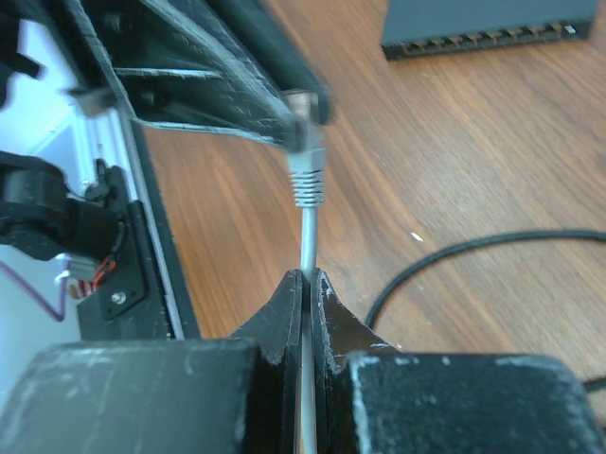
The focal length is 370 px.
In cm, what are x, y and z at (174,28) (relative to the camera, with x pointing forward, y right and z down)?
(12.9, -4.8, -7.1)

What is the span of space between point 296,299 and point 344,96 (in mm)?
300

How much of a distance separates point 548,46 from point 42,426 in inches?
14.62

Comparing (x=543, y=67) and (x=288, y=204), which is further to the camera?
(x=288, y=204)

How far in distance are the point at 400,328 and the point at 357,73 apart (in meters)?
0.246

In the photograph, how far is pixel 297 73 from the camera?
12.6 centimetres

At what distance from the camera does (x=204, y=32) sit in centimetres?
11.9

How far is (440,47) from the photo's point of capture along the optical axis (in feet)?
1.053

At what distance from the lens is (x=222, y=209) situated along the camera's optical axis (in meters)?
0.401

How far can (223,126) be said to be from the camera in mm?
145

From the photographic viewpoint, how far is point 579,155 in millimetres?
261

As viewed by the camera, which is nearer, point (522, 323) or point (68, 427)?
point (68, 427)

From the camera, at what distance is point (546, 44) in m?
0.290

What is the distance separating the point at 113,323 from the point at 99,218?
0.122 metres

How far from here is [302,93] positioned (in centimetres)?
12.6

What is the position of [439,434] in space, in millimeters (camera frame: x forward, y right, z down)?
(30, 10, 16)

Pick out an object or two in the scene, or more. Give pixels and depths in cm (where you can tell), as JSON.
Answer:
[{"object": "switch", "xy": [483, 24], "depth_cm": 29.3}, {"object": "grey cable", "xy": [308, 236]}]

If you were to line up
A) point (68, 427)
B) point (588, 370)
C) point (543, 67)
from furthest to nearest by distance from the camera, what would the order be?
point (543, 67) → point (588, 370) → point (68, 427)
